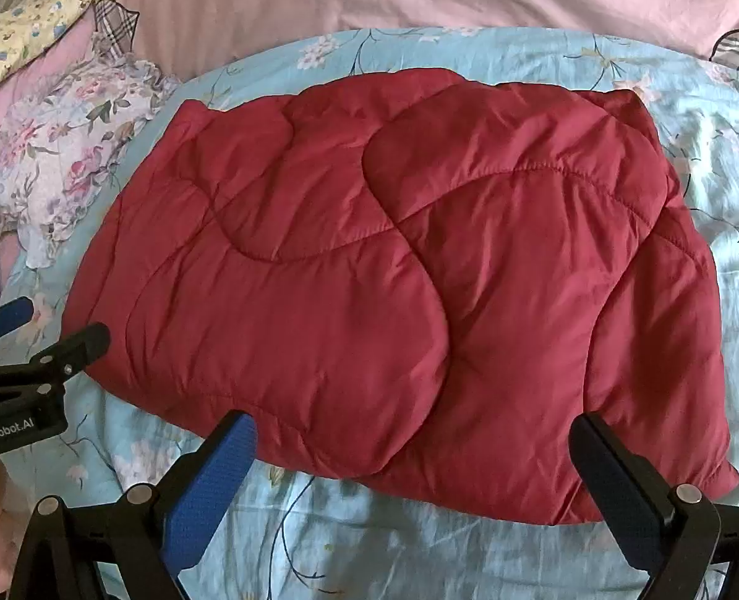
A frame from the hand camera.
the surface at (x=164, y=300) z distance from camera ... 214 mm
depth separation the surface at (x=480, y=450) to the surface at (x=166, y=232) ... 104 mm
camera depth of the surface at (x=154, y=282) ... 225 mm
